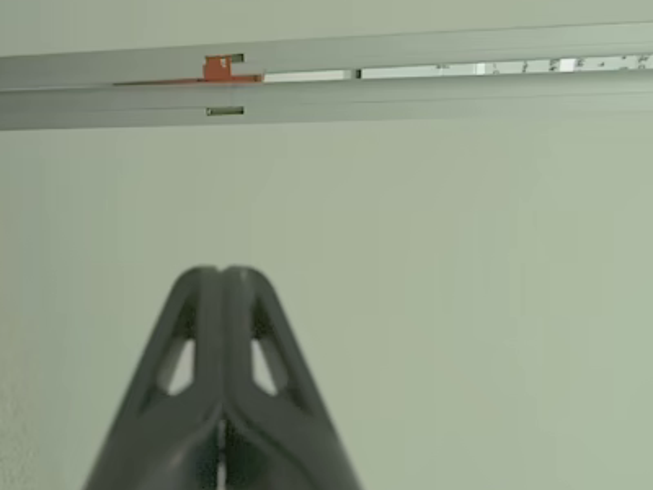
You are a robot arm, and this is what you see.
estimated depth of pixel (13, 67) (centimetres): 70.2
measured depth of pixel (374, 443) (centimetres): 96.1
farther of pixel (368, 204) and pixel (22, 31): pixel (368, 204)
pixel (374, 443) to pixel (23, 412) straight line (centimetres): 58.1
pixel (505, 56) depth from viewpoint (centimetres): 74.5
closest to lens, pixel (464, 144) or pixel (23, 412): pixel (23, 412)
